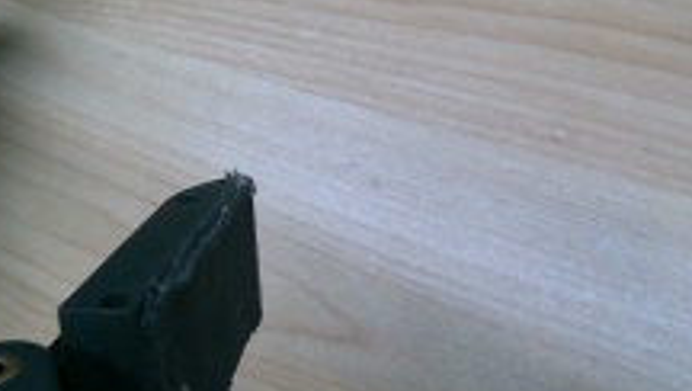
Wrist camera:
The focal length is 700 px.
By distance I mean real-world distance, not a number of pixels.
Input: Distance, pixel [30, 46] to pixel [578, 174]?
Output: 5.2 inches
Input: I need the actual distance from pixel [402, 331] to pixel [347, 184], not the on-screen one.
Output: 1.3 inches
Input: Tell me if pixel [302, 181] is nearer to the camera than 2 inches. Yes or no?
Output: no
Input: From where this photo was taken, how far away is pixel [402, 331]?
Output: 5.2 inches
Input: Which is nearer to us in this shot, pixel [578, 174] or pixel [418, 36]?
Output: pixel [578, 174]
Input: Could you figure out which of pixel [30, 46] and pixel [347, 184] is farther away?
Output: pixel [30, 46]
